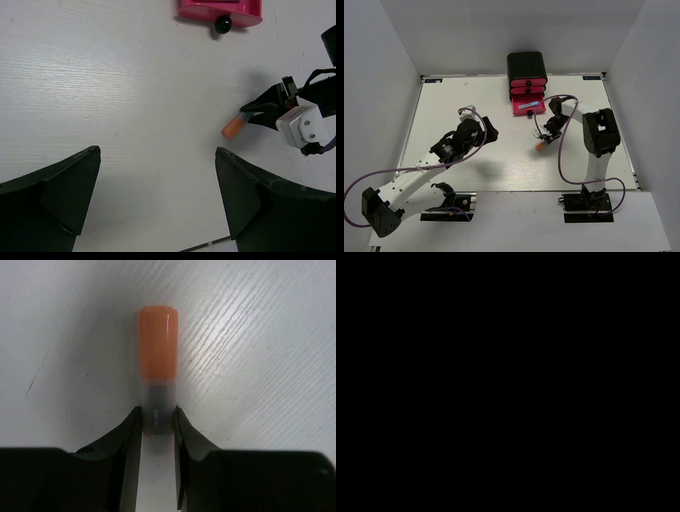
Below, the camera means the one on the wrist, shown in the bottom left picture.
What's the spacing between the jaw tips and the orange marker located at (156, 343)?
roughly 52 millimetres
